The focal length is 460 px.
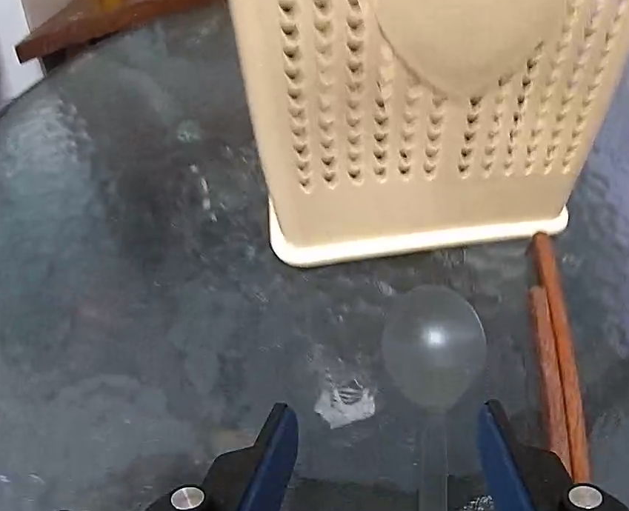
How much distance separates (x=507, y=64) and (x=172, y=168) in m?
0.19

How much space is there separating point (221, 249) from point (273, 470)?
12.1cm

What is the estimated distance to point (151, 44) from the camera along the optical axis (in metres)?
0.41

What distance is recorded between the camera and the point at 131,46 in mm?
419

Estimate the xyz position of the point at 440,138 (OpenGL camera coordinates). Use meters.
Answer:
(0.042, 0.041, -0.147)

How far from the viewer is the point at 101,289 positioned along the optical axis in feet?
0.63

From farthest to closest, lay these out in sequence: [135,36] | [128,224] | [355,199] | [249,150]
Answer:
[135,36]
[249,150]
[128,224]
[355,199]

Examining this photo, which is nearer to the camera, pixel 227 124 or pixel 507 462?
pixel 507 462

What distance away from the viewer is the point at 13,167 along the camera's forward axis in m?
0.28

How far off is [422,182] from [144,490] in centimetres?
14.6

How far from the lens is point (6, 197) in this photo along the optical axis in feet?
0.85

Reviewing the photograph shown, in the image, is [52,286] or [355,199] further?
[52,286]

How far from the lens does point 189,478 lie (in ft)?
0.43

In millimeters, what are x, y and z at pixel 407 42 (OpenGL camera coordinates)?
(24, 61, -118)

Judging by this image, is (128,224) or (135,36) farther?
(135,36)

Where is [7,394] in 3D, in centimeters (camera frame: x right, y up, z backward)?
(-13.7, -5.5, -15.8)

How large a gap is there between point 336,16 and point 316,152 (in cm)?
4.9

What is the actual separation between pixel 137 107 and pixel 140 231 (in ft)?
0.48

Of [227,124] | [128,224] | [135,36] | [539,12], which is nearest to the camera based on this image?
[539,12]

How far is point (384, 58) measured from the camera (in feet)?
0.41

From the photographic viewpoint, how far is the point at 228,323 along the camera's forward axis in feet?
0.56

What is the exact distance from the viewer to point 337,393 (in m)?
0.15
